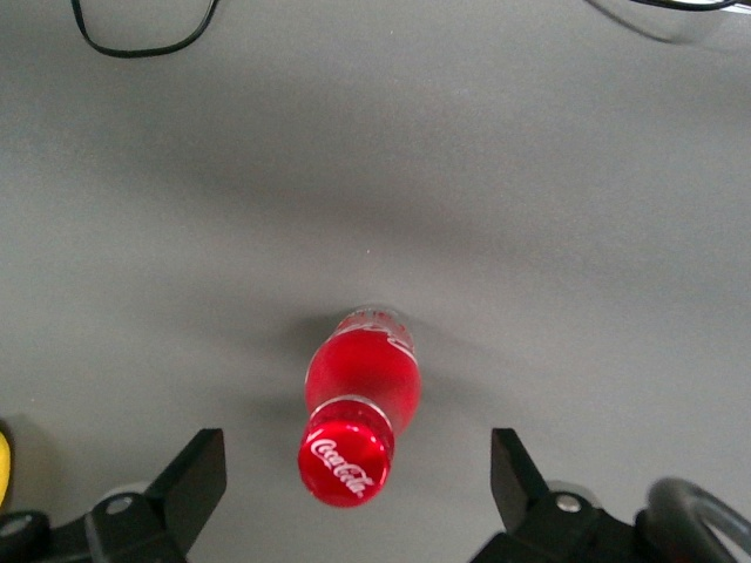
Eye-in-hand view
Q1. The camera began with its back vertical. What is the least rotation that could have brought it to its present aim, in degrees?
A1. 87

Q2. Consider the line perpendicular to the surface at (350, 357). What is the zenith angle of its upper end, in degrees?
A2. 69

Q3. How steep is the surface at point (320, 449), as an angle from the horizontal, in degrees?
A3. 9

